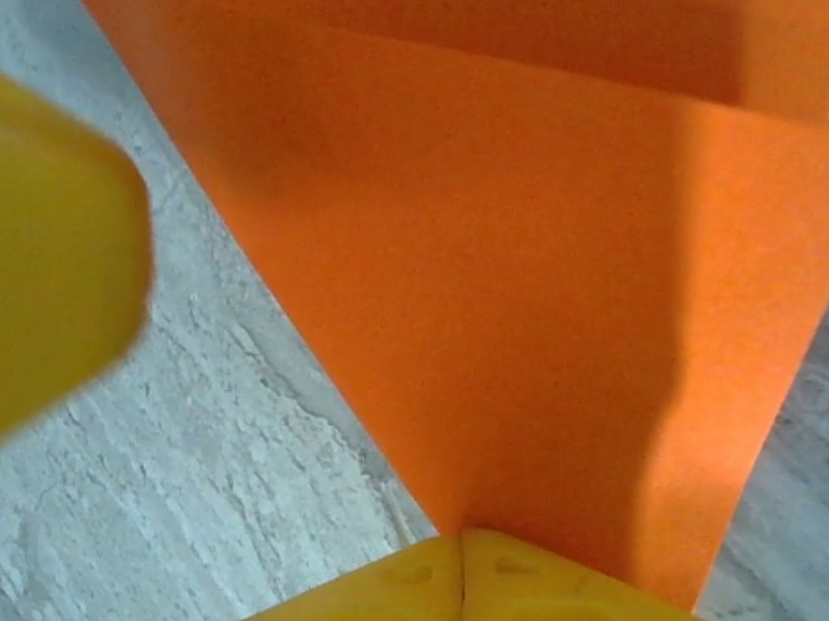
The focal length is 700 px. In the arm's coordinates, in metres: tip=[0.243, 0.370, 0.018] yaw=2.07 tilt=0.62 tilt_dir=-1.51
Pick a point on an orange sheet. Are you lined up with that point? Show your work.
Orange sheet: at (558, 277)
Where the gripper would land if lowered straight down: (473, 561)
Error right in the picture ≈ 0.014 m
Error up in the picture ≈ 0.040 m
Picture right, in the arm's axes = (cos(yaw), sin(yaw)) = (cos(2.07), sin(2.07)) = (-0.479, 0.878)
Picture up, in the arm's axes = (-sin(yaw), cos(yaw)) = (-0.878, -0.479)
Move = error right × picture right + error up × picture up = 0.014 × (-0.479, 0.878) + 0.040 × (-0.878, -0.479) = (-0.042, -0.007) m
Target = tip + move = (0.243, 0.370) + (-0.042, -0.007) = (0.201, 0.363) m
Length of the move = √((-0.042)² + (-0.007)²) = 0.043 m
Lined up (within 0.02 m)? 0.043 ≥ 0.02, so no
